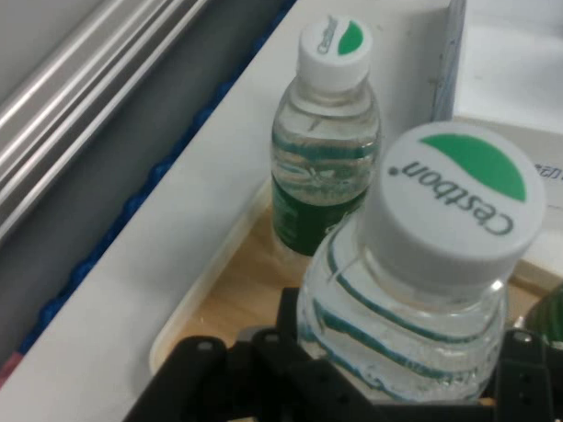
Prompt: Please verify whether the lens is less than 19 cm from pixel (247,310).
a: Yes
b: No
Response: b

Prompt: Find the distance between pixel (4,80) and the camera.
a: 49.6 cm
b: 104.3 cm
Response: a

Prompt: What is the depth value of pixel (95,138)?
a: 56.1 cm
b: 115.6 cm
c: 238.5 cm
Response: a

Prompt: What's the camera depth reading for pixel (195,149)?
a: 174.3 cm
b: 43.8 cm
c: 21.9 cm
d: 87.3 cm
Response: b

